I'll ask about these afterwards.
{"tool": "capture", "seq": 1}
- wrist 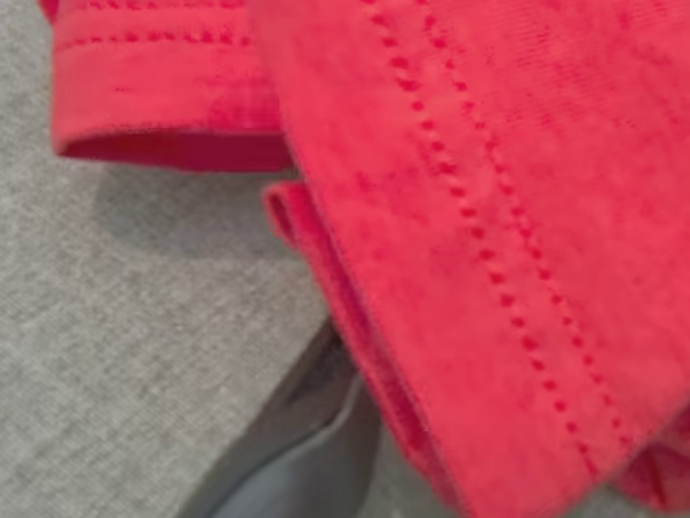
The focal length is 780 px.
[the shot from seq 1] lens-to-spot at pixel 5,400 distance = 11cm.
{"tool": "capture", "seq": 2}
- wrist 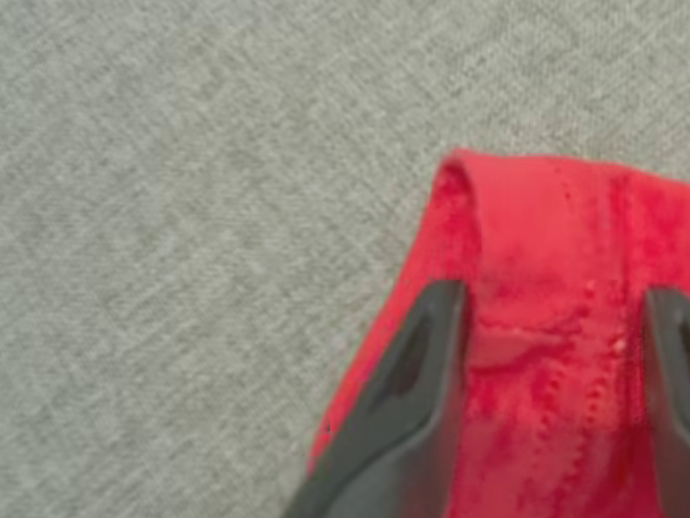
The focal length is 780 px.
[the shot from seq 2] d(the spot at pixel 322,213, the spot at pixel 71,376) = 4cm.
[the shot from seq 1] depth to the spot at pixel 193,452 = 11cm.
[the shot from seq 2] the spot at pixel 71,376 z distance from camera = 11cm.
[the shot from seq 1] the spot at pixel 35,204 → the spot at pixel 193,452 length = 5cm.
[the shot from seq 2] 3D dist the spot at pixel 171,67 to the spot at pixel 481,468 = 8cm.
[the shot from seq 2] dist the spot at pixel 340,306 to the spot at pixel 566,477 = 4cm.
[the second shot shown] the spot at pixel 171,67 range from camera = 13cm.
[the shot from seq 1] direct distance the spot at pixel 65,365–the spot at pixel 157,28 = 5cm.
